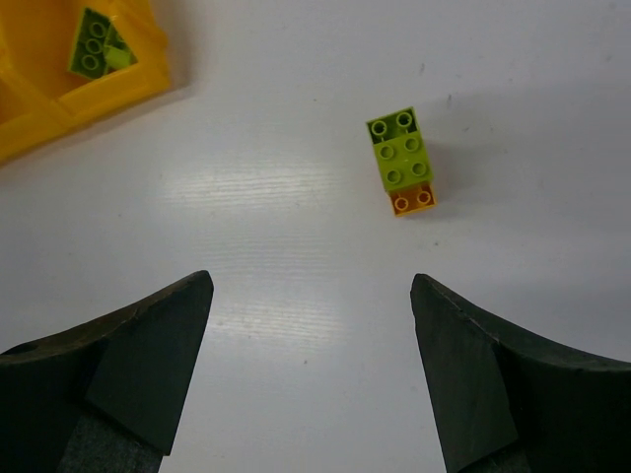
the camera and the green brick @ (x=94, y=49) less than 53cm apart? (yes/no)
Yes
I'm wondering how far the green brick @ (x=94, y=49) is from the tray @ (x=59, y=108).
6.8cm
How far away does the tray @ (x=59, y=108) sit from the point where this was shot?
36.0cm
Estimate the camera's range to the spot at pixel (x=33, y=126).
37.6cm
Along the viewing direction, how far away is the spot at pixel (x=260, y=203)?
36.6cm
